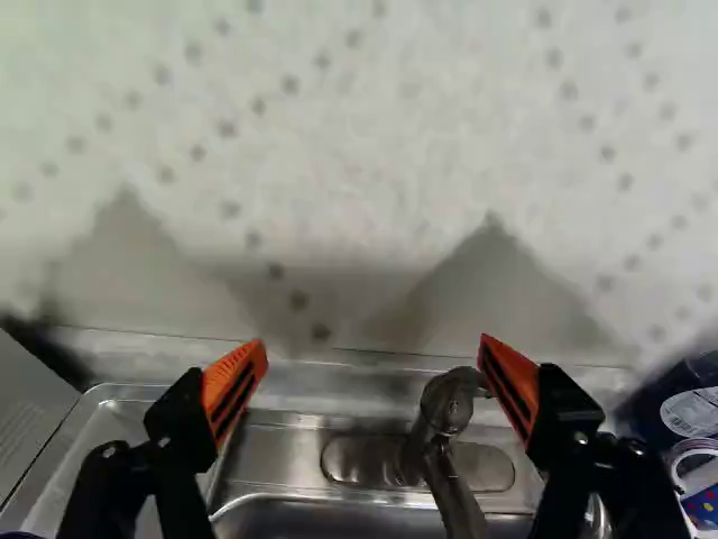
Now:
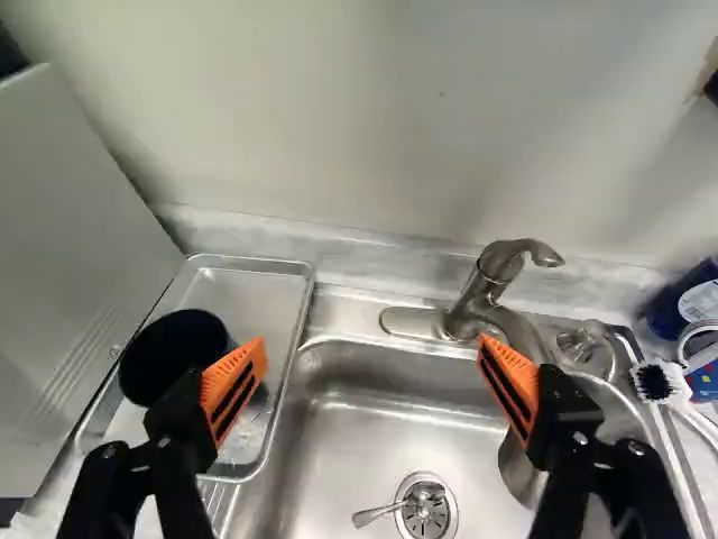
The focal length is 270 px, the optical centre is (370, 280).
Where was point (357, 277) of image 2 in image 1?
[296, 398]
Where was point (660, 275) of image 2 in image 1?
[634, 376]
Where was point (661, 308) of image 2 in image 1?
[642, 413]
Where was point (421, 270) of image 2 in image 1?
[368, 387]
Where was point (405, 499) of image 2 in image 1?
out of view
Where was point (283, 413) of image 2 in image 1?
out of view
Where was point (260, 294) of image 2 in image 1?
hidden
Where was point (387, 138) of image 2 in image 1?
[303, 262]
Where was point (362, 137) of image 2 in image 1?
[275, 262]
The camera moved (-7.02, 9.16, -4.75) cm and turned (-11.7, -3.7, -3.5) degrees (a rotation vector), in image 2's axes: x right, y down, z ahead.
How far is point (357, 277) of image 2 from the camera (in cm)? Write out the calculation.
Same point in image 1: (296, 398)
Lens distortion: small
Without the rotation = (296, 398) rotated by (11.7, 3.7, 3.5) degrees = (314, 332)
Shift in y = 332 − 277 = 55 px
Pixels from centre = 332 − 280 = 52 px
Depth = (focal length × move down − pixels from centre × move ahead) ÷ shift = (270 × 9.16 − 52 × (-4.75)) ÷ 55 = (2473.2 − (-247)) ÷ 55 = 2720.2 ÷ 55 = 49.5 cm
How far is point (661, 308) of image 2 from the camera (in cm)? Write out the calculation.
Same point in image 1: (642, 413)
Lens distortion: too large to triangulate
Depth by eye ≈ 42.9 cm
